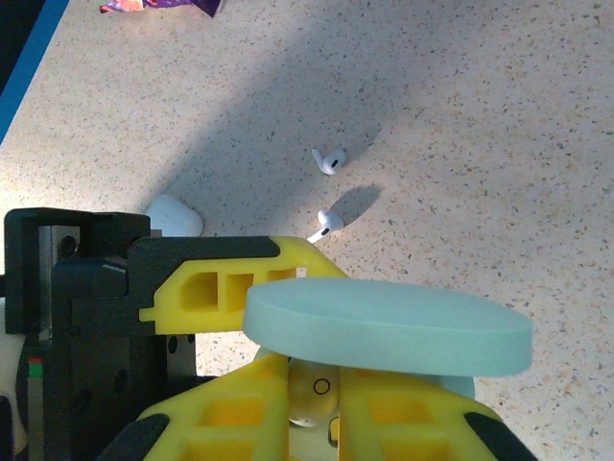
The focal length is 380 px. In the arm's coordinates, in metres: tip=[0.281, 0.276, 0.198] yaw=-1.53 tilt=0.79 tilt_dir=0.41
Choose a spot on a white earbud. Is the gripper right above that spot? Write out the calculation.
White earbud: pixel (318, 396)
Spot straight below the gripper: (314, 373)
Error right in the image: about 0.001 m
Error up in the image: about -0.005 m
Image right, in the arm's axes = (cos(yaw), sin(yaw)) = (cos(-1.53), sin(-1.53)) = (0.041, -0.999)
Image up, in the arm's axes = (-sin(yaw), cos(yaw)) = (0.999, 0.041)
Move = error right * image right + error up * image up = 0.001 * (0.041, -0.999) + (-0.005) * (0.999, 0.041) = (-0.005, -0.001) m
New position = tip + move = (0.281, 0.276) + (-0.005, -0.001) = (0.276, 0.275) m
Length of the move = sqrt((-0.005)^2 + (-0.001)^2) = 0.005 m
Lined up (within 0.02 m)? 0.005 < 0.02, so yes
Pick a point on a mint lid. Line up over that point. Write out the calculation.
Mint lid: pixel (384, 327)
Spot straight below the gripper: (314, 373)
Error right in the image: about 0.023 m
Error up in the image: about 0.010 m
Image right, in the arm's axes = (cos(yaw), sin(yaw)) = (cos(-1.53), sin(-1.53)) = (0.041, -0.999)
Image up, in the arm's axes = (-sin(yaw), cos(yaw)) = (0.999, 0.041)
Move = error right * image right + error up * image up = 0.023 * (0.041, -0.999) + 0.010 * (0.999, 0.041) = (0.011, -0.023) m
New position = tip + move = (0.281, 0.276) + (0.011, -0.023) = (0.292, 0.253) m
Length of the move = sqrt(0.011^2 + (-0.023)^2) = 0.025 m
Lined up already (within 0.02 m)? 0.025 >= 0.02, so no
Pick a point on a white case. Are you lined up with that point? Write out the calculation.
White case: pixel (175, 215)
Spot straight below the gripper: (314, 373)
Error right in the image: about -0.191 m
Error up in the image: about 0.116 m
Image right, in the arm's axes = (cos(yaw), sin(yaw)) = (cos(-1.53), sin(-1.53)) = (0.041, -0.999)
Image up, in the arm's axes = (-sin(yaw), cos(yaw)) = (0.999, 0.041)
Move = error right * image right + error up * image up = -0.191 * (0.041, -0.999) + 0.116 * (0.999, 0.041) = (0.108, 0.196) m
New position = tip + move = (0.281, 0.276) + (0.108, 0.196) = (0.389, 0.472) m
Length of the move = sqrt(0.108^2 + 0.196^2) = 0.224 m
Lined up (within 0.02 m)? 0.224 >= 0.02, so no
